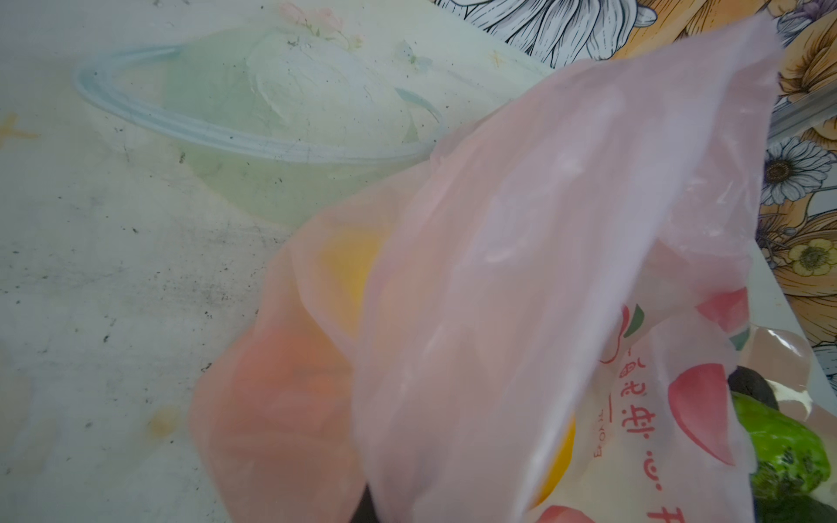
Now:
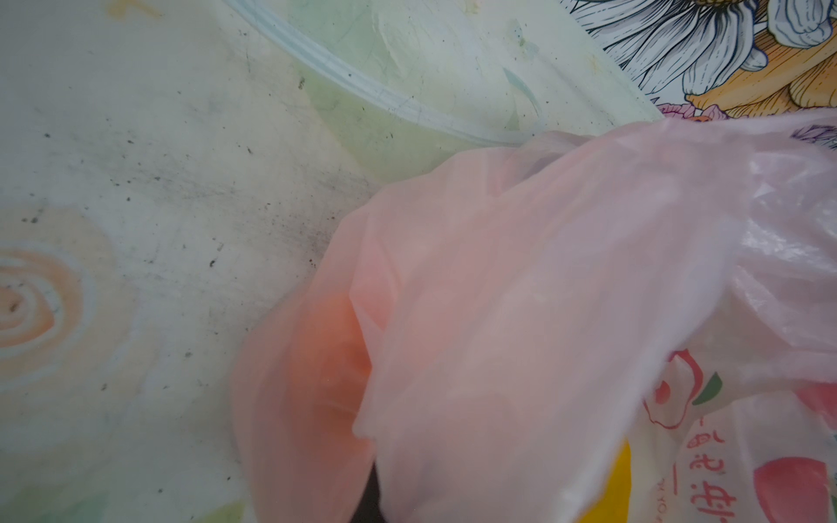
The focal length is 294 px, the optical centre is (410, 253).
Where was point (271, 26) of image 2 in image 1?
[147, 116]
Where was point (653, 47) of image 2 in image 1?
[550, 28]
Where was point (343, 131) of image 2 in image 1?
[229, 189]
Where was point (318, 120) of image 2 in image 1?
[201, 185]
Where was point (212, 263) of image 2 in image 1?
[106, 338]
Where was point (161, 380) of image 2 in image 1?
[64, 453]
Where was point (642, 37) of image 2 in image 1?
[537, 22]
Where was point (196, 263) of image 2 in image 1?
[90, 341]
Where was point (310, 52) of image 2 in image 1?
[188, 128]
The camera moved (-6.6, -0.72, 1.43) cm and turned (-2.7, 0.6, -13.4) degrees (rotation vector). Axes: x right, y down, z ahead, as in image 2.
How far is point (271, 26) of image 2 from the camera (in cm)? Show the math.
In image 1: (147, 116)
Lens distortion: small, but non-square pixels can throw off triangulation
Depth ~ 16.5 cm
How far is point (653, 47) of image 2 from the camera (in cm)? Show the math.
In image 1: (550, 28)
Lens distortion: small, but non-square pixels can throw off triangulation
Depth ~ 40.1 cm
